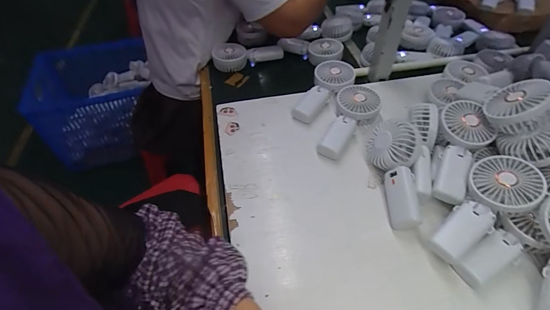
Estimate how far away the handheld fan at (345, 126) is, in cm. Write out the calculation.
Edge pixels: (364, 86), (336, 160)
Actual span: about 15.2 cm
Span in the image = sqrt((364 - 336)^2 + (160 - 86)^2) = 79 px
Focal length: about 310 px
Distance = focal length * actual span / span in the image = 310 * 15.2 / 79 = 59.6 cm
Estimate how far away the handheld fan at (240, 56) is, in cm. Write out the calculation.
Edge pixels: (211, 56), (283, 56)
Actual span: about 18.7 cm
Span in the image = 283 - 211 = 72 px
Distance = focal length * actual span / span in the image = 310 * 18.7 / 72 = 80.5 cm
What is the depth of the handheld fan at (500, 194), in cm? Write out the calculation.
Edge pixels: (432, 244), (541, 172)
Actual span: about 18.1 cm
Span in the image = sqrt((541 - 432)^2 + (244 - 172)^2) = 131 px
Distance = focal length * actual span / span in the image = 310 * 18.1 / 131 = 42.8 cm
